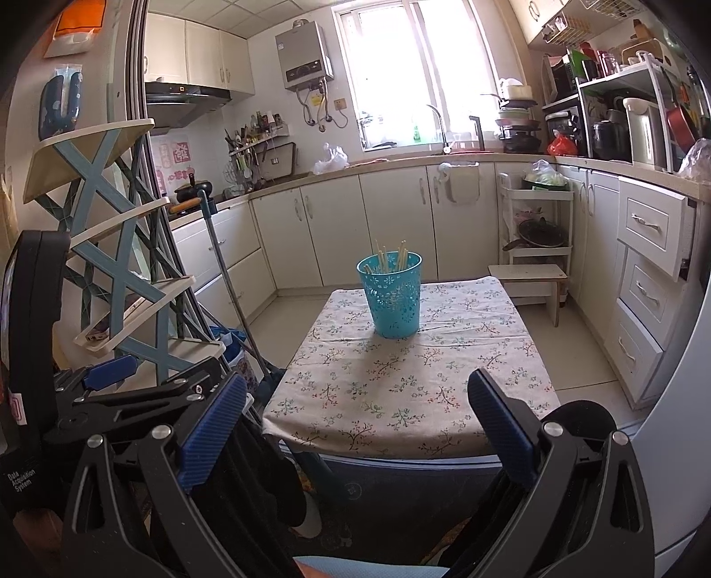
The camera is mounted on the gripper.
shallower of pixel <319, 174> and pixel <404, 252>: pixel <404, 252>
far object pixel <207, 260> vs pixel <171, 245>: pixel <207, 260>
distant one of pixel <398, 198>, pixel <278, 369>: pixel <398, 198>
